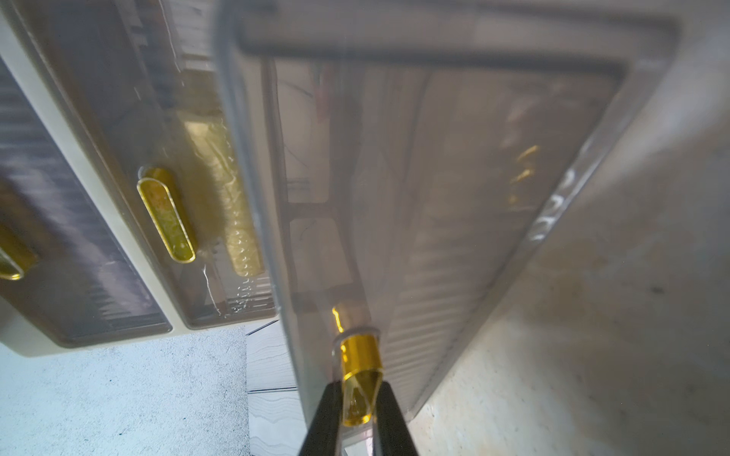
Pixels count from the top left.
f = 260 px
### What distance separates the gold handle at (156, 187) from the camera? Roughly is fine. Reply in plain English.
The depth of the gold handle at (156, 187) is 13 cm.

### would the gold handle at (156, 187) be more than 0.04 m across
no

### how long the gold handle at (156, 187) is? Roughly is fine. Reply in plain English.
Based on the photo, the length of the gold handle at (156, 187) is estimated at 5 cm.

